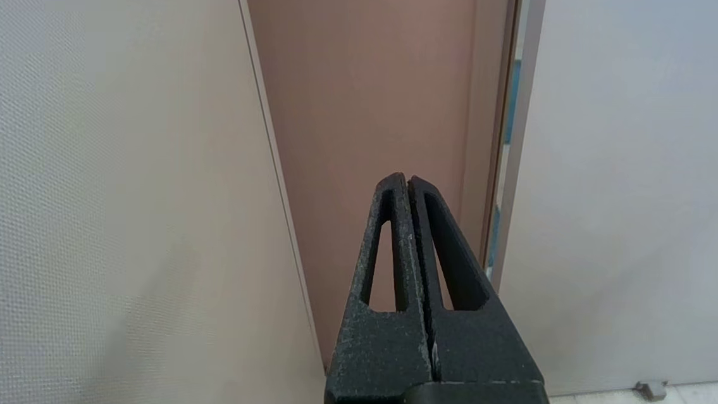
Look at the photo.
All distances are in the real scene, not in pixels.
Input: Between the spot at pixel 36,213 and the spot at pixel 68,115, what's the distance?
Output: It comes to 46 mm.
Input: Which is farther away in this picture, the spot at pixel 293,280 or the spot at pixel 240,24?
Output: Probably the spot at pixel 293,280.
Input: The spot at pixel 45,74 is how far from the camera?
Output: 170 mm from the camera.
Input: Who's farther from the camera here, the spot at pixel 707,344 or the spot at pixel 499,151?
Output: The spot at pixel 707,344 is the more distant one.
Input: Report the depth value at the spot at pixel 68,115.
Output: Maybe 181 mm.
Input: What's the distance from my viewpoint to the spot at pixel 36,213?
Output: It's roughly 164 mm from the lens.
